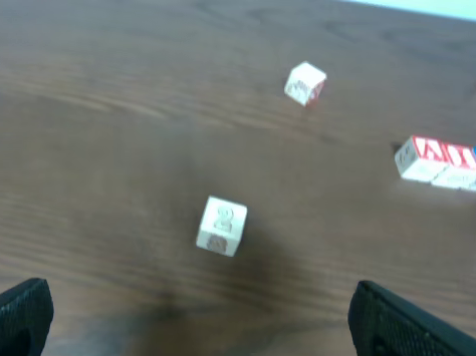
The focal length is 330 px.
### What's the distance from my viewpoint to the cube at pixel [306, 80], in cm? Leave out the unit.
35.1

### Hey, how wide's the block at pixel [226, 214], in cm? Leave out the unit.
3.1

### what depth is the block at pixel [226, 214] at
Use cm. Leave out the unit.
24.0

